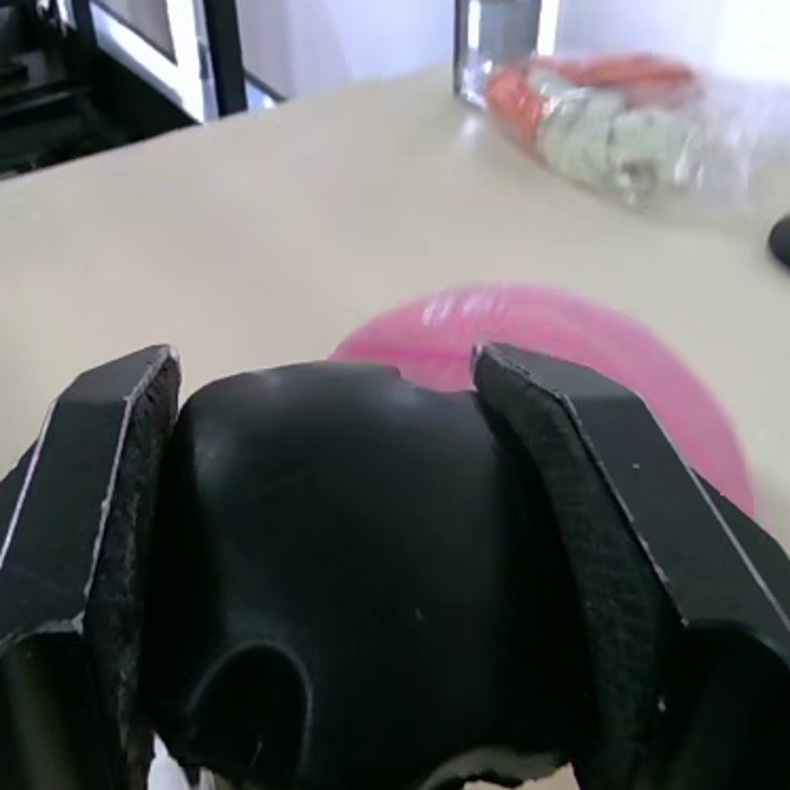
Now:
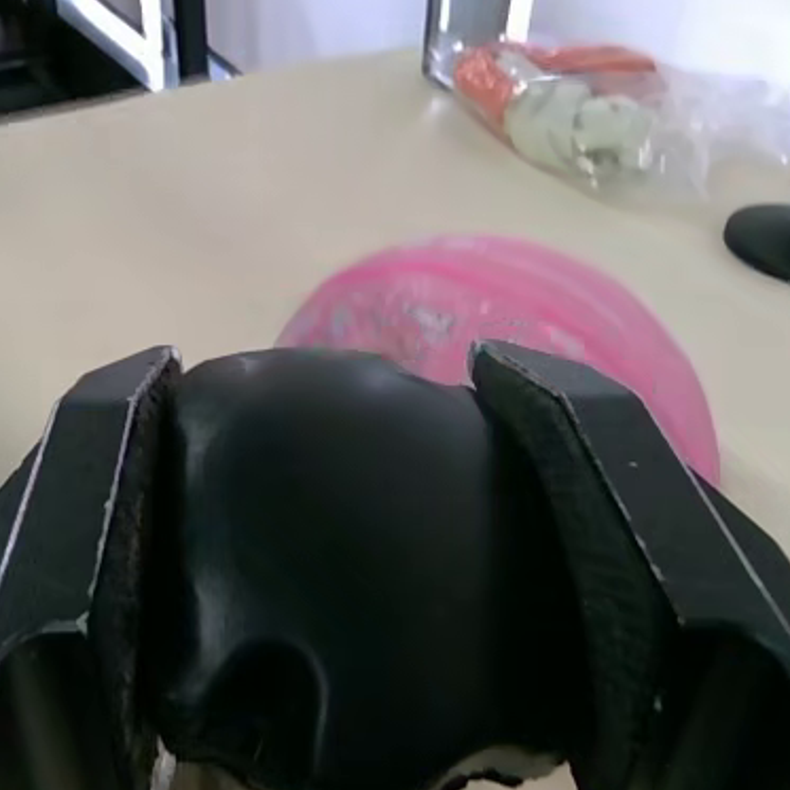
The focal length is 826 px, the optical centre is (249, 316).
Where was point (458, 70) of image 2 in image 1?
[489, 91]
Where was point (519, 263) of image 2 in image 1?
[540, 311]
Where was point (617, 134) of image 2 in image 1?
[652, 148]
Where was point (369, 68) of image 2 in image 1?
[401, 91]
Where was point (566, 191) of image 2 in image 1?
[603, 208]
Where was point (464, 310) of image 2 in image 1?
hidden
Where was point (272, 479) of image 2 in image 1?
on the gripper
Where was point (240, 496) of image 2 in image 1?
on the gripper
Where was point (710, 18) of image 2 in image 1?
[746, 19]
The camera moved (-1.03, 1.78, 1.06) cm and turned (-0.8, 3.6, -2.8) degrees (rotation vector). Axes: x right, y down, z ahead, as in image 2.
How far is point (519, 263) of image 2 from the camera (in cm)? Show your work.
Same point in image 1: (540, 311)
Lens distortion: small
Without the rotation = (540, 311) rotated by (0.8, -3.6, 2.8) degrees = (483, 312)
Disparity in y = 312 − 263 = 49 px
Pixels from centre = 312 − 316 = -4 px
Depth = (focal length × move down − pixels from centre × move ahead) / disparity = (826 × 1.78 − (-4) × 1.06) / 49 = (1470.28 − (-4.24)) / 49 = 1474.52 / 49 = 30.1 cm
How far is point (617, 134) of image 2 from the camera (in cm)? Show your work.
Same point in image 1: (652, 148)
Lens distortion: small
Without the rotation = (652, 148) rotated by (0.8, -3.6, 2.8) degrees = (598, 159)
Disparity in y = 159 − 134 = 25 px
Pixels from centre = 159 − 316 = -157 px
Depth = (focal length × move down − pixels from centre × move ahead) / disparity = (826 × 1.78 − (-157) × 1.06) / 25 = (1470.28 − (-166.42)) / 25 = 1636.7 / 25 = 65.5 cm
